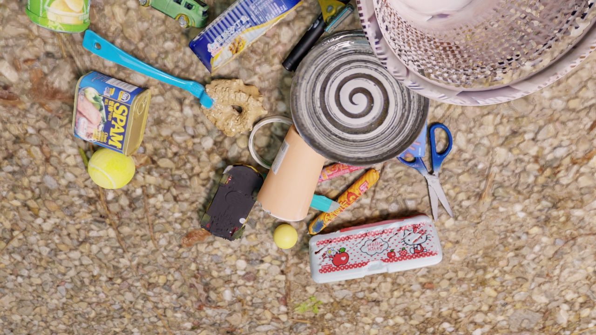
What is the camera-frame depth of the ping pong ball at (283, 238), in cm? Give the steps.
Edge pixels: (285, 223), (285, 249)
Real size across the view ≈ 4.2 cm
Size in pixels = 249 − 223 = 26 px
Focal length ≈ 430 px
Distance from the camera = focal length × real size / size in pixels = 430 × 4.2 / 26 = 69.5 cm
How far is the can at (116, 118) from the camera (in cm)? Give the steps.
Edge pixels: (74, 99), (145, 125)
Real size across the view ≈ 10.8 cm
Size in pixels = √((145 − 74)² + (125 − 99)²) = 76 px
Distance from the camera = focal length × real size / size in pixels = 430 × 10.8 / 76 = 61.1 cm
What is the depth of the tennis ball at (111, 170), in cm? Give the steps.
Edge pixels: (87, 168), (135, 168)
Real size across the view ≈ 7.2 cm
Size in pixels = 135 − 87 = 48 px
Distance from the camera = focal length × real size / size in pixels = 430 × 7.2 / 48 = 64.5 cm
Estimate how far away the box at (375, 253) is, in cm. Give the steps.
Edge pixels: (309, 259), (438, 238)
Real size across the view ≈ 20.6 cm
Size in pixels = √((438 − 309)² + (259 − 238)²) = 131 px
Distance from the camera = focal length × real size / size in pixels = 430 × 20.6 / 131 = 67.6 cm
